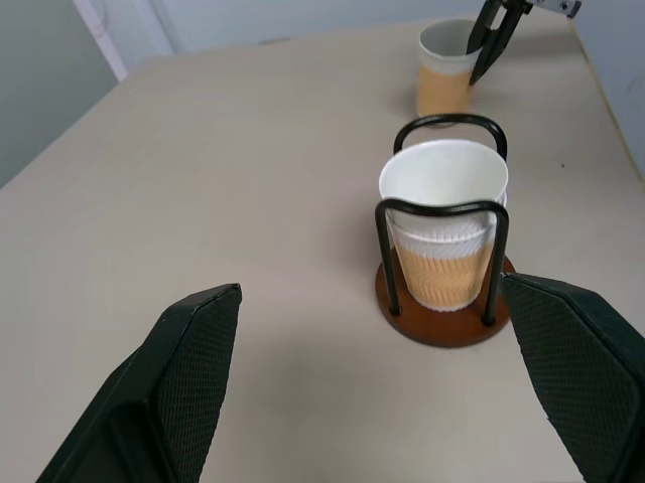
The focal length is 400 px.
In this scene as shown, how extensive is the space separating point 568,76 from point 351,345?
0.40 metres

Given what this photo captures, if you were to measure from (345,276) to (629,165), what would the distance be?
269 millimetres

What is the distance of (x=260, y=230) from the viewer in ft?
1.21

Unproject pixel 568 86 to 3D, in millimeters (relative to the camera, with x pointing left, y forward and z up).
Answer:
(-269, 429, 173)

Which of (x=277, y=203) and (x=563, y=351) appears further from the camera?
(x=277, y=203)

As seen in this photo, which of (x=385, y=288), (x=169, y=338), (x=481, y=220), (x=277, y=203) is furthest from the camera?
(x=277, y=203)

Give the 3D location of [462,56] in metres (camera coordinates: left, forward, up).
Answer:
(-0.128, 0.364, 0.173)

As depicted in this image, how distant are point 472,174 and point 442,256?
60mm

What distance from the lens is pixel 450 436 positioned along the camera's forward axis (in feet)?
0.76

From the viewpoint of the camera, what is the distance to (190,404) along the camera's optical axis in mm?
71

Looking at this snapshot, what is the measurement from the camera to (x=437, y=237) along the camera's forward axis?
0.707 ft

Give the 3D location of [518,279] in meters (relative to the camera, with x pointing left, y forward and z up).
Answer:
(-0.047, 0.096, -0.009)

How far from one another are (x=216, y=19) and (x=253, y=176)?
0.56m

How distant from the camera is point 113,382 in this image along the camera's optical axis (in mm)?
63

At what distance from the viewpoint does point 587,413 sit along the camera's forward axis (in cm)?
6.9

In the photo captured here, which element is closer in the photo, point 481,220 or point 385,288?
point 481,220

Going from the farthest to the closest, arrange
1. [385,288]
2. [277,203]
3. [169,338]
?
[277,203] > [385,288] > [169,338]

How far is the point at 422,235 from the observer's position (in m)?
0.22

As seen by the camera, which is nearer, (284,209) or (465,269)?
(465,269)

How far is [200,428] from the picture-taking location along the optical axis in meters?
0.07

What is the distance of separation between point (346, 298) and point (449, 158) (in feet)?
0.41

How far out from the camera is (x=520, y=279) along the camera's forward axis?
95 millimetres
